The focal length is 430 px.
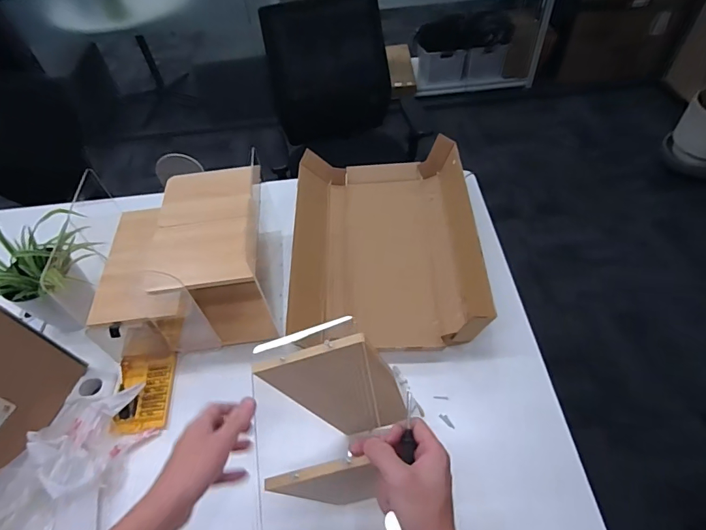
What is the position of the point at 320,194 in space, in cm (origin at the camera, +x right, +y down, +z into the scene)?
(-8.9, -18.8, 115.4)

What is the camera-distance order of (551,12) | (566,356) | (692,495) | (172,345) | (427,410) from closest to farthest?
1. (427,410)
2. (172,345)
3. (692,495)
4. (566,356)
5. (551,12)

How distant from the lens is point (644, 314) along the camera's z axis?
160.1 centimetres

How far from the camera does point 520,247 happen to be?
1913 millimetres

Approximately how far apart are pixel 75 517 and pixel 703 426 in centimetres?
162.8

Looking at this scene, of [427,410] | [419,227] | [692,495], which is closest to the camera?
[427,410]

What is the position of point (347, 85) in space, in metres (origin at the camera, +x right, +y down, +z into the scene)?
(-0.024, -0.761, 1.826)

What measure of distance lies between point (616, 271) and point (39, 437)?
187.8 cm

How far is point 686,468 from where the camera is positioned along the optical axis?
128.6 centimetres

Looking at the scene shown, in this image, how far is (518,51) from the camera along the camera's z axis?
7.767ft

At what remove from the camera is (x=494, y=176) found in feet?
6.463

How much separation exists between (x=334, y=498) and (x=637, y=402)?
4.554 feet

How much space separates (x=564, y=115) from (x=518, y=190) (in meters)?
0.781

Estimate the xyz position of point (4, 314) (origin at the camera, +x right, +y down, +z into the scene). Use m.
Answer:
(-0.605, 0.087, 0.746)

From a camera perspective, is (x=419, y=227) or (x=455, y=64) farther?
(x=455, y=64)

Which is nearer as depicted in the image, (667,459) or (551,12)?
(667,459)

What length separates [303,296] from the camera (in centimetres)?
92.6

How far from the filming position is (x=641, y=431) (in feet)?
4.677

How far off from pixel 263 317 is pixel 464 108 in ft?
6.639

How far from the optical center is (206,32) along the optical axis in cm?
230.6

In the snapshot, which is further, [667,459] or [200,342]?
[667,459]

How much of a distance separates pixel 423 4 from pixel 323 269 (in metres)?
1.974

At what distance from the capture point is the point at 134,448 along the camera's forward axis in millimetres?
824
